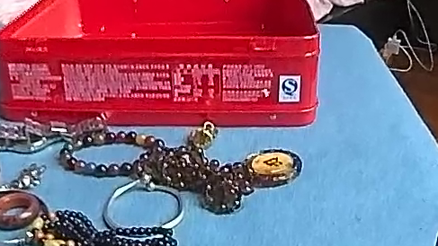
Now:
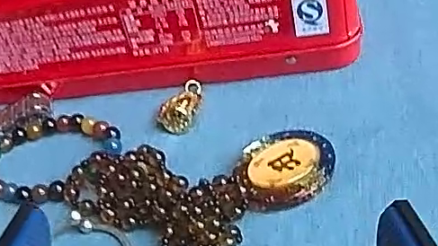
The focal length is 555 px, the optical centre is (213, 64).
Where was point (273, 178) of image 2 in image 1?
[266, 169]
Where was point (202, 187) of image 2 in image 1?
[227, 167]
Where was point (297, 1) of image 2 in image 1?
[282, 79]
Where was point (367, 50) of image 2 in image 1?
[320, 115]
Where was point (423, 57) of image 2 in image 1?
[355, 124]
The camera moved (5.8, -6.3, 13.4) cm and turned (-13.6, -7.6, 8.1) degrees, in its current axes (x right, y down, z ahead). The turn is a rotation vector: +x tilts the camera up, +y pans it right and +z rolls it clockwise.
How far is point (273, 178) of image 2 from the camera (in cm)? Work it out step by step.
Match in image 1: (266, 169)
Lens distortion: small
Corrected for the turn = (266, 169) rotated by (13.6, 7.6, -8.1) degrees = (346, 23)
Disparity in y = 23 - 178 = -155 px
Pixels from centre = 23 - 64 = -41 px
Depth = (focal length * move down - pixels from centre * move ahead) / disparity = (555 * (-6.3) - (-41) * 13.4) / (-155) = (-3496.5 - (-549.4)) / (-155) = -2947.1 / (-155) = 19.0 cm
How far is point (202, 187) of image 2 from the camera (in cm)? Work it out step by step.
Match in image 1: (227, 167)
Lens distortion: small
Corrected for the turn = (227, 167) rotated by (13.6, 7.6, -8.1) degrees = (306, 27)
Disparity in y = 27 - 187 = -160 px
Pixels from centre = 27 - 64 = -37 px
Depth = (focal length * move down - pixels from centre * move ahead) / disparity = (555 * (-6.3) - (-37) * 13.4) / (-160) = (-3496.5 - (-495.8)) / (-160) = -3000.7 / (-160) = 18.8 cm
